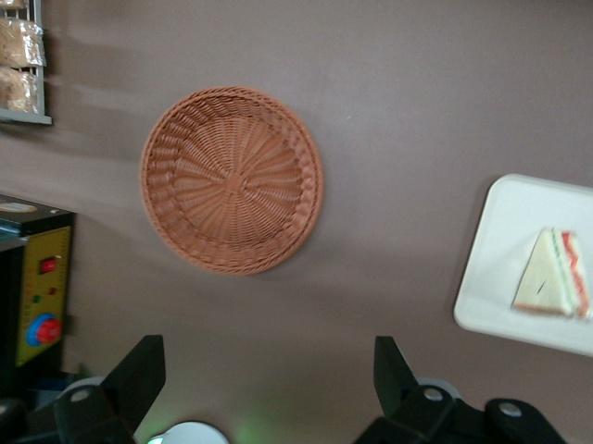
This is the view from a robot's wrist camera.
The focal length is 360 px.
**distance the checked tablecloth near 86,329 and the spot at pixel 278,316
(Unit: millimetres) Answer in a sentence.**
I can't spot any checked tablecloth.

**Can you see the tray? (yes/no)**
Yes.

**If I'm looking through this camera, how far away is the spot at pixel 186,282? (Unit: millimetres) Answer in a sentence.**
The spot at pixel 186,282 has a depth from the camera of 657 mm.

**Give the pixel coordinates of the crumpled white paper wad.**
This photo doesn't show any crumpled white paper wad.

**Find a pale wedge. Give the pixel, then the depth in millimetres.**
551,288, 580 mm

